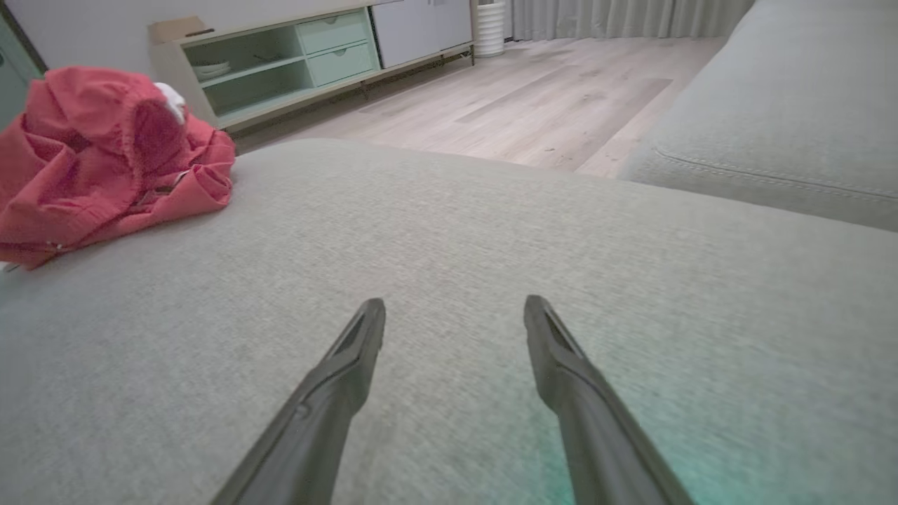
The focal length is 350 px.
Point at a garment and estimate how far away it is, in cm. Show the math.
Position in the image: (110, 170)
Opposite edges: (73, 67), (126, 234)
Size in the image = √((126 − 73)² + (234 − 67)²) = 175 px
Physical size ≈ 12.9 cm
Distance from the camera = focal length × physical size / size in the image = 350 × 12.9 / 175 = 25.8 cm
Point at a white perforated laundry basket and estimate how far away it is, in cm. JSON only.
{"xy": [494, 36], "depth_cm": 276.3}
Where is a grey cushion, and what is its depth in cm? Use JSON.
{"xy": [721, 297], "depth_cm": 12.8}
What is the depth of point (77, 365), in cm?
15.5
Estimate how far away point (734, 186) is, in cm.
30.8
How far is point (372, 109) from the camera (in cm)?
201.5
